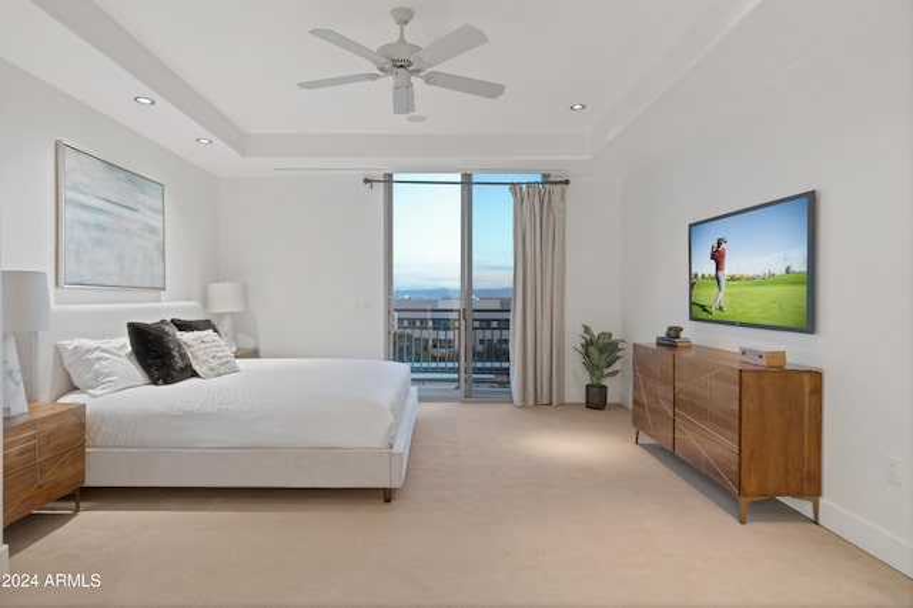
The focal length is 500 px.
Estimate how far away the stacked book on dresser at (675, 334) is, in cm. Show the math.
Endpoints: (655, 340), (690, 340)
Actual span ≈ 26.6 cm
Apparent span = 690 - 655 = 35 px
Depth = focal length · actual span / apparent span = 500 · 26.6 / 35 = 380.0 cm
